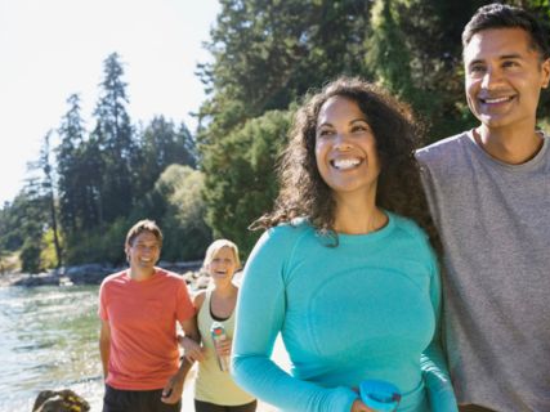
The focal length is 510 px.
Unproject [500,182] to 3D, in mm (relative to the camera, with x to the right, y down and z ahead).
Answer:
(747, -79, 1707)

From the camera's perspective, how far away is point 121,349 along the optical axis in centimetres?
409

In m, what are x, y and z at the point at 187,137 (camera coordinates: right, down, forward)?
(-12.65, -9.95, 74.08)

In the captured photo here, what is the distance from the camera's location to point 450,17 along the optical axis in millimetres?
20902

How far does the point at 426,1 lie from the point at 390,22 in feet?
10.7

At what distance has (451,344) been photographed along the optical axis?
1707 millimetres

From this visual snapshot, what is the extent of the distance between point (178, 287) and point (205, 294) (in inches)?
9.3

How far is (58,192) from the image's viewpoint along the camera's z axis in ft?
200

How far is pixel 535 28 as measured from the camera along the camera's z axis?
182 centimetres

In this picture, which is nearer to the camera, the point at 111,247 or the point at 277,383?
the point at 277,383

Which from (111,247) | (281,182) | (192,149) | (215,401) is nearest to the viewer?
(281,182)

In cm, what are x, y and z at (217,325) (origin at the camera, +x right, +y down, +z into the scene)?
(-42, 86, 370)

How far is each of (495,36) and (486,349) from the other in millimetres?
1057

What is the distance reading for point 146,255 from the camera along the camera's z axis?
4.32 meters

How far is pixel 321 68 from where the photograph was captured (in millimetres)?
26650

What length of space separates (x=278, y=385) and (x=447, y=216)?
80cm

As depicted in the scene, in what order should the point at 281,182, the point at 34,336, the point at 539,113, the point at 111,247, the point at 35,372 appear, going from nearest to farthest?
the point at 281,182
the point at 35,372
the point at 539,113
the point at 34,336
the point at 111,247

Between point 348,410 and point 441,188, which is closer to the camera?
point 348,410

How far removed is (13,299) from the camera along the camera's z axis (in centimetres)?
3543

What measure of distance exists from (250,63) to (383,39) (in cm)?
1351

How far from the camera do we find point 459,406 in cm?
170

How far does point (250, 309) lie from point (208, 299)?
286 centimetres

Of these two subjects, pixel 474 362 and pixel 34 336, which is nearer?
pixel 474 362
